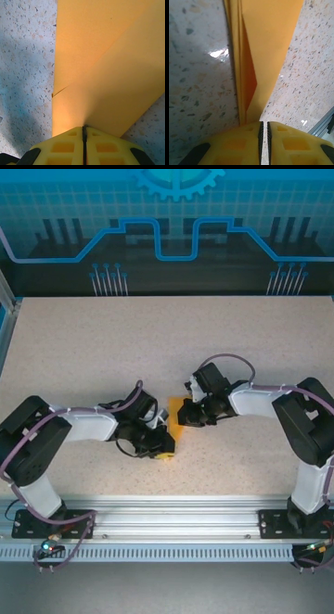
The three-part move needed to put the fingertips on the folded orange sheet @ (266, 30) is 0.0 inches to the right, 2.4 inches up and 0.1 inches back.
